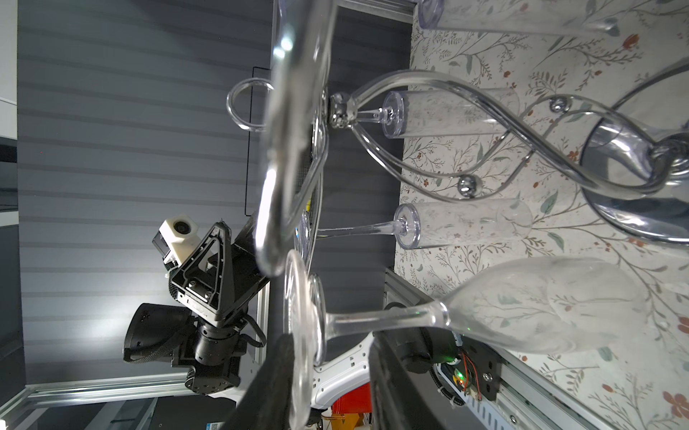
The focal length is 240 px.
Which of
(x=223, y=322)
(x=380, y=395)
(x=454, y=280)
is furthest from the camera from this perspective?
(x=454, y=280)

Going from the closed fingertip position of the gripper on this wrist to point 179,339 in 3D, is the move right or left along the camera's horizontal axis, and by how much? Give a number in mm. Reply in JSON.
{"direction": "left", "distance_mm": 189}

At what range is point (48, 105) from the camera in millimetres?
557

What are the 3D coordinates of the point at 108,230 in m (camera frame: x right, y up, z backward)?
(-0.554, -0.050, -0.599)

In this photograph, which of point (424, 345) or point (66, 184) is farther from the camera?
point (66, 184)

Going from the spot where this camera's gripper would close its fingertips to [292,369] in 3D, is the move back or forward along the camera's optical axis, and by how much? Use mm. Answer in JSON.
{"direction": "back", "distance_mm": 18}

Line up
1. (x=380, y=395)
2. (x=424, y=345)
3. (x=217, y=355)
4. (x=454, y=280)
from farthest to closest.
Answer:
(x=454, y=280)
(x=424, y=345)
(x=217, y=355)
(x=380, y=395)

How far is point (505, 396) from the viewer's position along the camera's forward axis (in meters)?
0.356

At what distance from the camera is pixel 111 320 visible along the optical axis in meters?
0.611

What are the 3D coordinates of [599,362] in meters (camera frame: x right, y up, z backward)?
(0.285, -0.152, -0.256)

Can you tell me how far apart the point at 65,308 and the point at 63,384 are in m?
0.179

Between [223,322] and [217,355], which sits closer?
[223,322]

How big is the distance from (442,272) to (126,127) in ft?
2.638

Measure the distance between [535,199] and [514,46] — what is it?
8.87 inches

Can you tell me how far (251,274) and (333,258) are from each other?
437 millimetres

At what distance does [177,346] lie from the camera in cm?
30.1

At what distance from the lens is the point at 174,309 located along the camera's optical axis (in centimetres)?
31.4

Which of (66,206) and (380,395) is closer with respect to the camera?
(380,395)

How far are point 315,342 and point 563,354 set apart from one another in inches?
14.12

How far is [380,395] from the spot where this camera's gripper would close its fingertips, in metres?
0.023

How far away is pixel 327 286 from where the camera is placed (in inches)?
28.60

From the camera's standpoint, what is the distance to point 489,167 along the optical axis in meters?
0.405

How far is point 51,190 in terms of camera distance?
1.865 ft

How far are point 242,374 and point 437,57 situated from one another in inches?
28.23

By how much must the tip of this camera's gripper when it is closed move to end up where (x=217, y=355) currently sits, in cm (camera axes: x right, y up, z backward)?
(-15.0, -13.0, -22.3)

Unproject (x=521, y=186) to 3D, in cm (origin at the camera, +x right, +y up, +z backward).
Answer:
(27.5, 3.1, -34.9)

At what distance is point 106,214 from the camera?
23.45 inches
